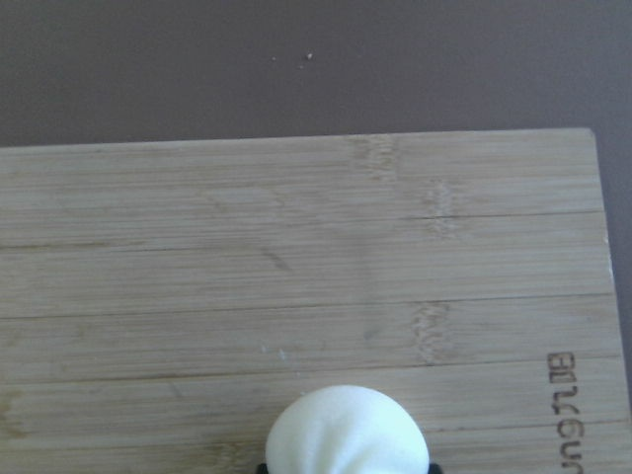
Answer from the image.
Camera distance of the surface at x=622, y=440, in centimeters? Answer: Looks like 16.7 cm.
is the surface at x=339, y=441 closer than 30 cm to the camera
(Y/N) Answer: Y.
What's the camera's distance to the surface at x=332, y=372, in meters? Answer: The depth is 0.167 m.
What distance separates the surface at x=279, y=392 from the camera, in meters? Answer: I'd say 0.166 m.
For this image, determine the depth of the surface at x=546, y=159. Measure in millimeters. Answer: Maybe 182 mm.
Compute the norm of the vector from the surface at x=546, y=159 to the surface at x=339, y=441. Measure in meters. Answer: 0.134 m
